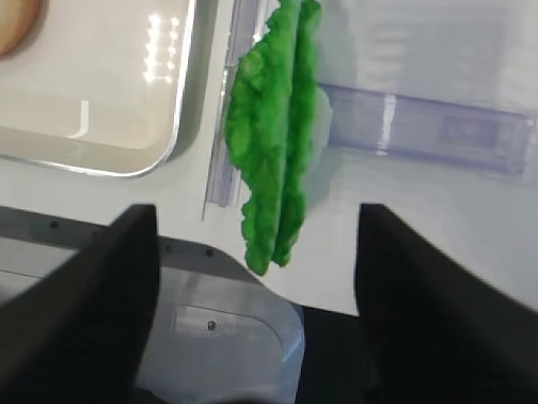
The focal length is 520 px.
how far left right up down to get on the tray at pixel column 127, row 51
Round it. Translate 7 cm to the left and 0 cm up.
If I want the fingers aimed exactly at the lettuce at pixel column 275, row 131, how do I shift them without going forward? Round it. 1 cm to the right and 1 cm up in the end effector's frame.
Forward gap along the approach axis between gripper tips and the lettuce at pixel column 275, row 131? Round it. About 5 cm.
How far forward along the gripper's axis does the tray at pixel column 127, row 51 sit relative to the gripper's fingertips? Round it. Close to 18 cm.
